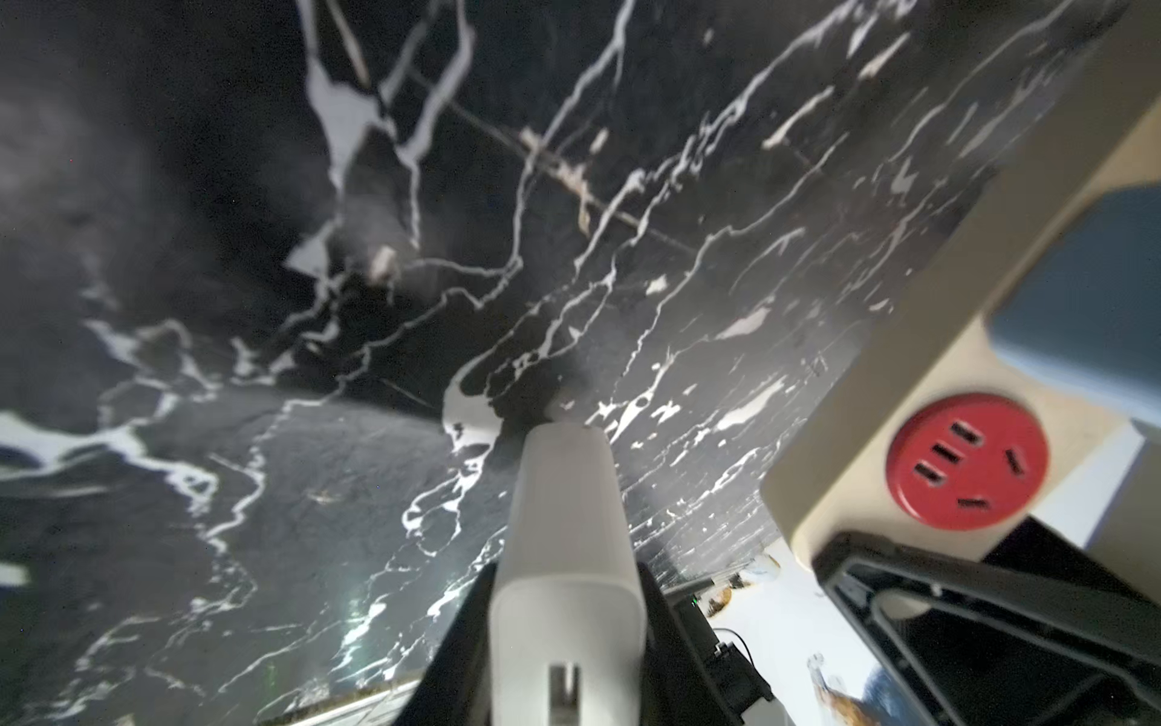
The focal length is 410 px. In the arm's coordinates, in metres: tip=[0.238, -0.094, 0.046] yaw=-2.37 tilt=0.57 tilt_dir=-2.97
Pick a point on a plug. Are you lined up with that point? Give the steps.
Plug: pixel (565, 565)
Where the gripper would land: (504, 447)
Gap right in the picture ≈ -0.003 m
Gap up in the picture ≈ 0.028 m (measured parallel to the ground, though from here the point appears below the landing spot)
Picture right, in the arm's axes = (cos(yaw), sin(yaw)) = (cos(-2.37), sin(-2.37)) = (-0.717, -0.697)
Picture up, in the arm's axes = (-sin(yaw), cos(yaw)) = (0.697, -0.717)
Move = gap right × picture right + gap up × picture up = -0.003 × (-0.717, -0.697) + 0.028 × (0.697, -0.717) = (0.022, -0.018) m
Target = tip + move = (0.238, -0.094) + (0.022, -0.018) = (0.260, -0.112) m
Distance to move = √(0.022² + (-0.018)²) = 0.028 m
Lined up (within 0.02 m)? 0.028 ≥ 0.02, so no
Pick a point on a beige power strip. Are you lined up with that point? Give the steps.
Beige power strip: pixel (880, 390)
Where the gripper would land: (504, 447)
Gap right in the picture ≈ 0.095 m
Gap up in the picture ≈ 0.019 m
Picture right, in the arm's axes = (cos(yaw), sin(yaw)) = (cos(-2.37), sin(-2.37)) = (-0.717, -0.697)
Picture up, in the arm's axes = (-sin(yaw), cos(yaw)) = (0.697, -0.717)
Move = gap right × picture right + gap up × picture up = 0.095 × (-0.717, -0.697) + 0.019 × (0.697, -0.717) = (-0.055, -0.080) m
Target = tip + move = (0.238, -0.094) + (-0.055, -0.080) = (0.183, -0.174) m
Distance to move = √((-0.055)² + (-0.080)²) = 0.097 m
Lined up (within 0.02 m)? 0.097 ≥ 0.02, so no
